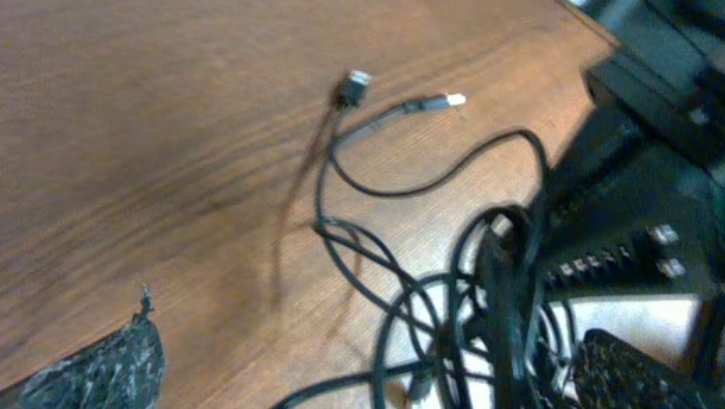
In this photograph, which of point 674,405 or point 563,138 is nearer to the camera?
point 674,405

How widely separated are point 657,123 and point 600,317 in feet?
0.86

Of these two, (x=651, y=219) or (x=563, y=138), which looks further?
(x=563, y=138)

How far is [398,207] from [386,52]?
0.413 feet

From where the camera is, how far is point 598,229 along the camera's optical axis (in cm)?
14.4

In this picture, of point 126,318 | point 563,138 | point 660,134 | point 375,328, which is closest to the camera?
point 660,134

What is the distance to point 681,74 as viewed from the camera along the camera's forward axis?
0.12 metres

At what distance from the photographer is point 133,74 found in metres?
0.24

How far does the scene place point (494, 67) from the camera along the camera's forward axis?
0.40 metres

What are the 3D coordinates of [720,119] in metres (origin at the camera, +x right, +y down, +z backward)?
(0.105, -0.025, -0.127)

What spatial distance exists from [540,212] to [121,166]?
19.3 centimetres

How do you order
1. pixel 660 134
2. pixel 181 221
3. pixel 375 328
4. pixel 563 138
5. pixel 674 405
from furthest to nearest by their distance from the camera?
pixel 563 138
pixel 375 328
pixel 181 221
pixel 660 134
pixel 674 405

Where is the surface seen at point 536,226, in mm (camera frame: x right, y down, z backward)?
(61, 8, -157)

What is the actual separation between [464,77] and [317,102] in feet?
0.48

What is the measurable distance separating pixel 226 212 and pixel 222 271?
0.102ft

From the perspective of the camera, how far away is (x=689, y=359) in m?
0.39

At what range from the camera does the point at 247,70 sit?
0.28 meters

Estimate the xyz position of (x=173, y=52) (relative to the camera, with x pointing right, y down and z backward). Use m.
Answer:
(-0.107, -0.086, -0.257)

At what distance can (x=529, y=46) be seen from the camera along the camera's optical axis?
17.32 inches

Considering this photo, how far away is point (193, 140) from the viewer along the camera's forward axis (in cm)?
24.5

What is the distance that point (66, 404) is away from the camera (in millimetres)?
68

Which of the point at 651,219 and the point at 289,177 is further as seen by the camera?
the point at 289,177

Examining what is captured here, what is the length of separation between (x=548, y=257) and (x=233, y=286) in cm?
15.0
